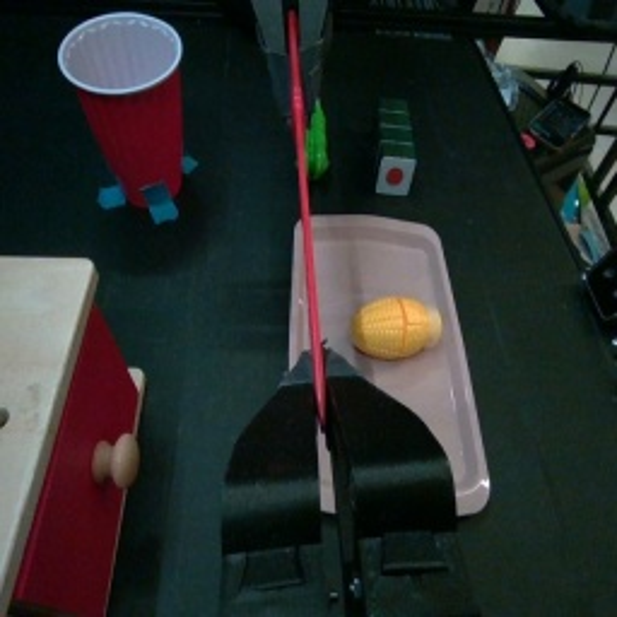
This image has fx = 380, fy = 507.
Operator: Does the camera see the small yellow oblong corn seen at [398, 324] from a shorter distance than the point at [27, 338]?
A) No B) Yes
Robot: A
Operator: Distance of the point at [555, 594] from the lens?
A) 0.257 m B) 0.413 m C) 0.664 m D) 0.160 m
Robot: A
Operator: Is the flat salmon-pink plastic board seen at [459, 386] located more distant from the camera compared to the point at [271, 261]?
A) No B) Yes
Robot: A
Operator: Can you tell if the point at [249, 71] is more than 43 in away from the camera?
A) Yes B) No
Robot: B
